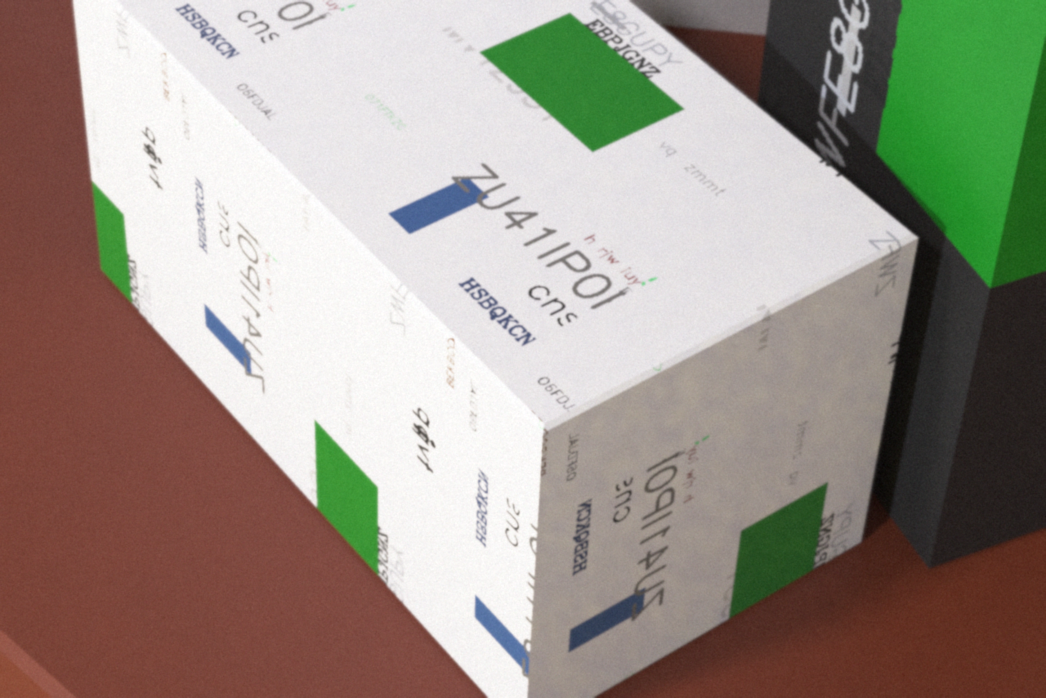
Q1. Is the camera closer to the spot at pixel column 140, row 302 than to the spot at pixel column 809, row 230? Yes or no?
A1. No

Q2. Estimate how far from the lens the spot at pixel column 828, row 216 is. (in cm) Just the number.
A2. 42.6

Q3. How far off is the spot at pixel column 228, row 372 from whoever took this picture (cm)? Just the number.
A3. 48.6

